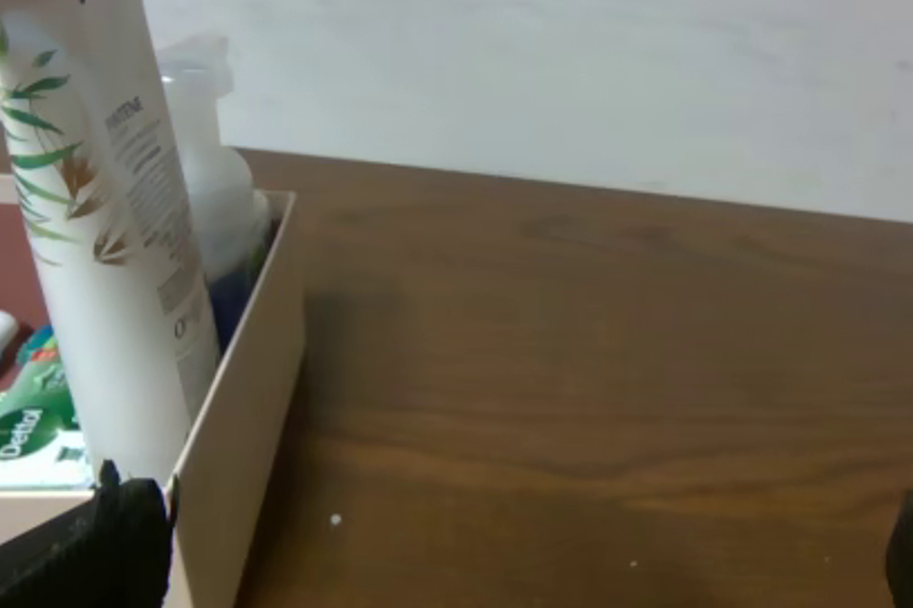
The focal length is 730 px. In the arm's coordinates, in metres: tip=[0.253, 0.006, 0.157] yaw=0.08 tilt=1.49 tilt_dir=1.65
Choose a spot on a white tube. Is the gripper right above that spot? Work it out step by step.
White tube: pixel (97, 214)
Spot straight below the gripper: below the picture
Offset right in the picture ≈ -0.110 m
Offset up in the picture ≈ 0.103 m
Picture right, in the arm's axes = (cos(yaw), sin(yaw)) = (cos(0.08), sin(0.08)) = (0.997, 0.080)
Picture up, in the arm's axes = (-sin(yaw), cos(yaw)) = (-0.080, 0.997)
Move = offset right · picture right + offset up · picture up = -0.110 · (0.997, 0.080) + 0.103 · (-0.080, 0.997) = (-0.118, 0.094) m
Target = tip + move = (0.253, 0.006) + (-0.118, 0.094) = (0.135, 0.100) m
Distance to move = √((-0.118)² + 0.094²) = 0.151 m
Lined up (within 0.02 m)? 0.151 ≥ 0.02, so no
